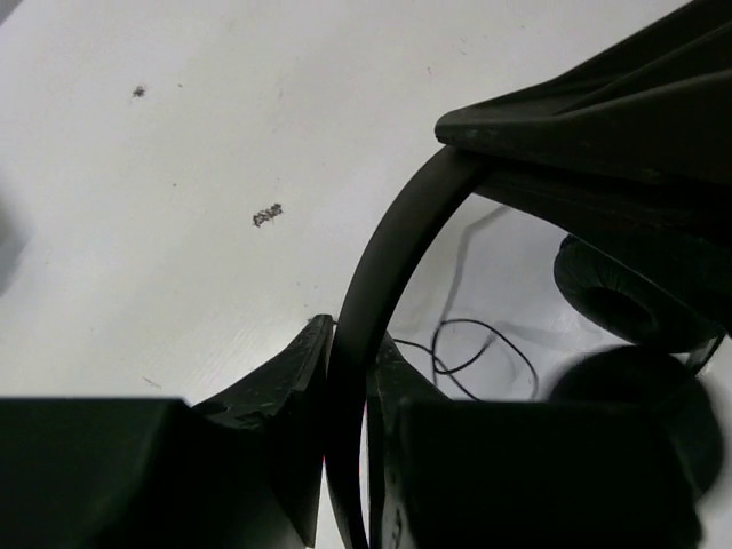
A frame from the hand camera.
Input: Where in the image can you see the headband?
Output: [383, 245]
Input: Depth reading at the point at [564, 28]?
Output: Looks like 43.6 cm.
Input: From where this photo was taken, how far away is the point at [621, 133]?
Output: About 7.3 cm from the camera.
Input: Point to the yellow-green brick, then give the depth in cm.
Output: This photo doesn't show any yellow-green brick.
